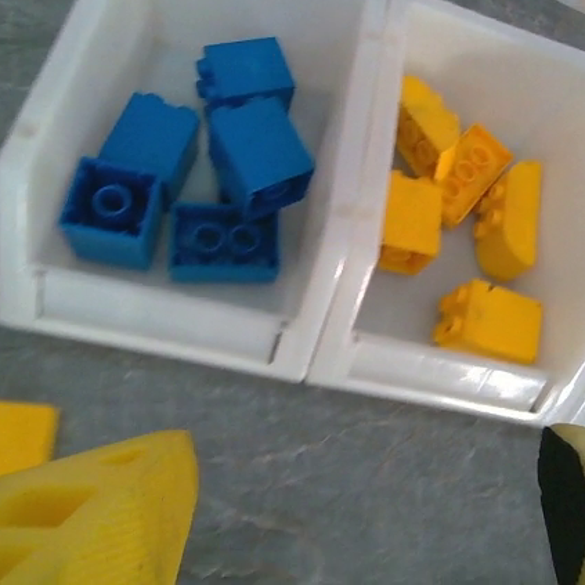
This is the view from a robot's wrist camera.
With respect to the gripper tips, the lateral displacement of the containers at pixel (x=378, y=144) is 0.2 inches right.
Pointing the TCP at the containers at pixel (x=378, y=144) means moving it in the image up.
